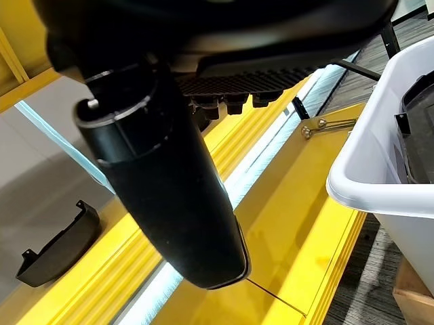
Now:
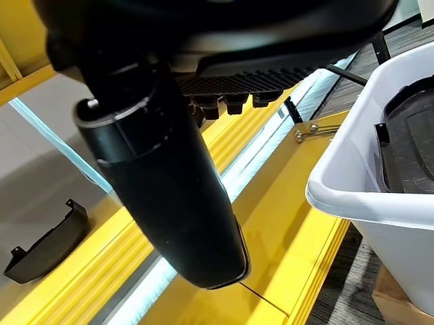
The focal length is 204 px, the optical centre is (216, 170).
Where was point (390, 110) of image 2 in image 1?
[408, 100]
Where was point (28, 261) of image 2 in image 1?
[40, 263]
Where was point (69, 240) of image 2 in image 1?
[81, 242]
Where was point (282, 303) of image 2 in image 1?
[298, 303]
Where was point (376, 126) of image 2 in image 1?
[397, 116]
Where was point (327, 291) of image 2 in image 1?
[341, 290]
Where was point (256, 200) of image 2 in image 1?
[265, 198]
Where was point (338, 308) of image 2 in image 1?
[353, 307]
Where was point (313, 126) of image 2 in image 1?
[321, 122]
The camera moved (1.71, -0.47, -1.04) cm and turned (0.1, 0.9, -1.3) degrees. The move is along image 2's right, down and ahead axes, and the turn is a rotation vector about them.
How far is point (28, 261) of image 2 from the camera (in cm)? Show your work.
Match in image 1: (40, 263)
Lens distortion: small
Corrected for the turn = (40, 263) rotated by (-0.1, -0.9, 1.3) degrees = (32, 261)
Disparity in x = 32 - 28 = 4 px, too small to triangulate
Depth: about 30.5 cm
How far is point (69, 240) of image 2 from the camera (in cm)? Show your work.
Match in image 1: (81, 242)
Lens distortion: small
Corrected for the turn = (81, 242) rotated by (-0.1, -0.9, 1.3) degrees = (75, 240)
Disparity in x = 75 - 69 = 6 px, too small to triangulate
Depth: about 34.5 cm
